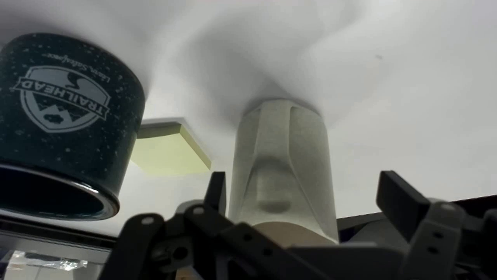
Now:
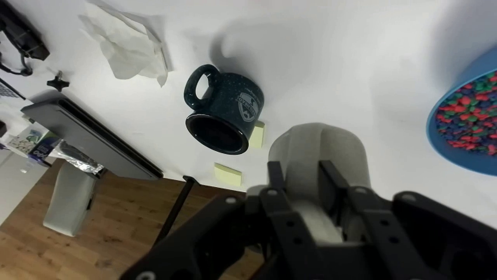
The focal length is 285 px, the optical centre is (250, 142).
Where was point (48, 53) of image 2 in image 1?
out of view
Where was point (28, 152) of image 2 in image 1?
out of view
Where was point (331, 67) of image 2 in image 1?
out of view
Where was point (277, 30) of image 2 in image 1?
out of view
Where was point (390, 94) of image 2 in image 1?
out of view
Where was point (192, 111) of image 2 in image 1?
hidden
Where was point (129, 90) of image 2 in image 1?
out of view
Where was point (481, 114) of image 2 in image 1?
out of view
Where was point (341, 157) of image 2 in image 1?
moved
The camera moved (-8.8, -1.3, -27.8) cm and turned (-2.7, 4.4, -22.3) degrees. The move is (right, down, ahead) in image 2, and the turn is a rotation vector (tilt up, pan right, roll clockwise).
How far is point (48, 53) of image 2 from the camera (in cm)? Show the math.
Same point in image 1: out of view, so can't triangulate
Depth by eye ≈ 57.2 cm
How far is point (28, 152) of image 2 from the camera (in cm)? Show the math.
Same point in image 1: out of view, so can't triangulate
Depth by eye ≈ 93.4 cm
